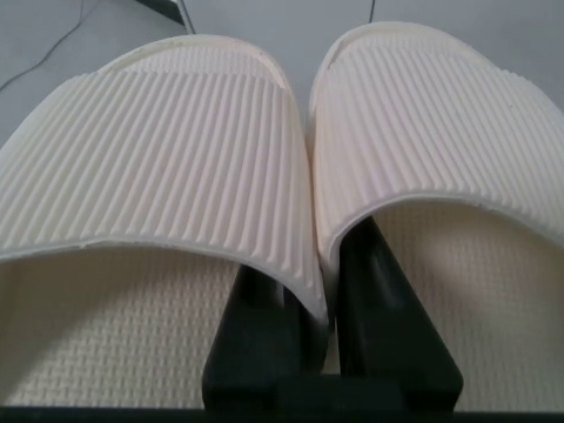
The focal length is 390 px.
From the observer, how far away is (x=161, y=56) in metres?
0.163

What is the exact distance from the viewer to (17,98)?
114.0 cm

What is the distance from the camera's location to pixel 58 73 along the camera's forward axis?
1.148 meters

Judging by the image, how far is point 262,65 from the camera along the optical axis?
16.6 centimetres

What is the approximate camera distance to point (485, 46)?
30.6 cm

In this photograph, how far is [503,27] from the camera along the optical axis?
0.287 m

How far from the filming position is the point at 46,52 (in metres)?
1.181

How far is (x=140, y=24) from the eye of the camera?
1167 mm

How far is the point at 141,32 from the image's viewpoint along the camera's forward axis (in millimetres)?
1157
